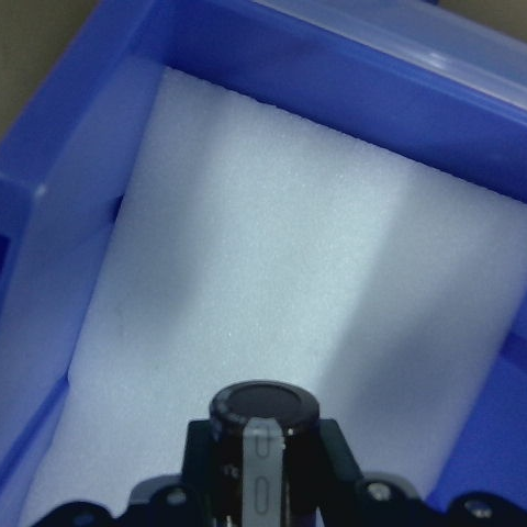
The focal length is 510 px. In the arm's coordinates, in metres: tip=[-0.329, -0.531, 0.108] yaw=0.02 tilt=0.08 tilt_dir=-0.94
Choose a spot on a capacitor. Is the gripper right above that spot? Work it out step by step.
Capacitor: at (264, 422)
Spot straight below the gripper: (262, 450)
Error right in the image ≈ -0.002 m
Error up in the image ≈ 0.021 m
Image right, in the arm's axes = (cos(yaw), sin(yaw)) = (cos(0.02), sin(0.02)) = (1.000, 0.020)
Image up, in the arm's axes = (-sin(yaw), cos(yaw)) = (-0.020, 1.000)
Move = error right × image right + error up × image up = -0.002 × (1.000, 0.020) + 0.021 × (-0.020, 1.000) = (-0.002, 0.021) m
Goal = tip + move = (-0.329, -0.531) + (-0.002, 0.021) = (-0.331, -0.510) m
Distance to move = √((-0.002)² + 0.021²) = 0.021 m
Lined up (within 0.02 m)? 0.021 ≥ 0.02, so no
